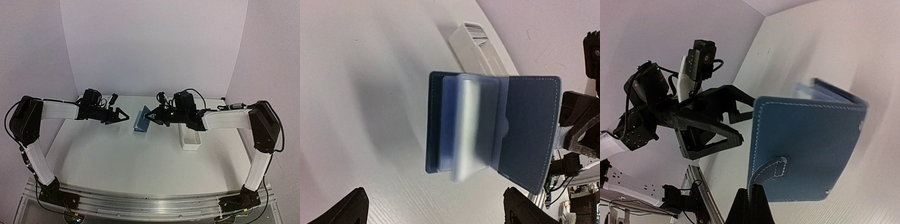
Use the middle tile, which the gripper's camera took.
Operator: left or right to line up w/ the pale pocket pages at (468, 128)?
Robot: right
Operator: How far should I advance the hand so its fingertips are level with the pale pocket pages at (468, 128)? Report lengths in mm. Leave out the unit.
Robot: 55
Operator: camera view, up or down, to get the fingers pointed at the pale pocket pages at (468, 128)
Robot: up
